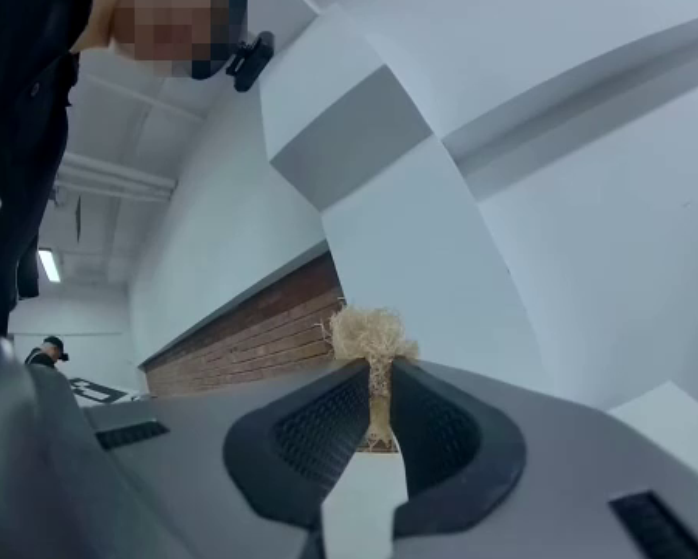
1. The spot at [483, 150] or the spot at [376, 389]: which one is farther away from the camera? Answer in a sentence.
Measured from the camera, the farther of the spot at [483, 150] and the spot at [376, 389] is the spot at [483, 150].
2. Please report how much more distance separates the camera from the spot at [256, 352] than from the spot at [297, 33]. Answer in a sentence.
How much farther the spot at [256, 352] is than the spot at [297, 33] from the camera: 692 millimetres.
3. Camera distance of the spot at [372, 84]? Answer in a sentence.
In camera coordinates, the spot at [372, 84] has a depth of 409 millimetres.
